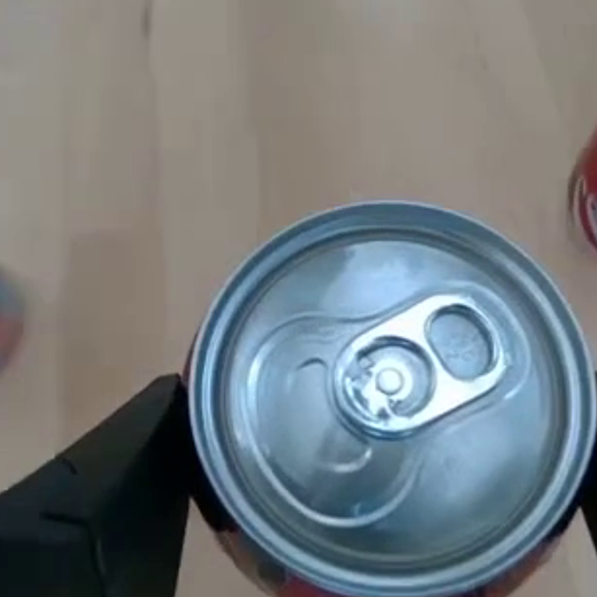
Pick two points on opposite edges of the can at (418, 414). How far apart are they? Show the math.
Actual size ≈ 5.5 cm
Edge pixels: (192, 430), (596, 403)
Apparent size = √((596 - 192)² + (430 - 403)²) = 405 px
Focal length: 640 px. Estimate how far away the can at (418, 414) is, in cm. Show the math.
Distance = focal length · actual size / apparent size = 640 · 5.5 / 405 = 8.7 cm
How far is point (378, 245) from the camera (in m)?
0.095
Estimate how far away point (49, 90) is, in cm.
32.2
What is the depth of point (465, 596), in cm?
8.1
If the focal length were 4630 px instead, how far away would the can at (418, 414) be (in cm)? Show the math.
Distance = focal length · actual size / apparent size = 4630 · 5.5 / 405 = 62.9 cm
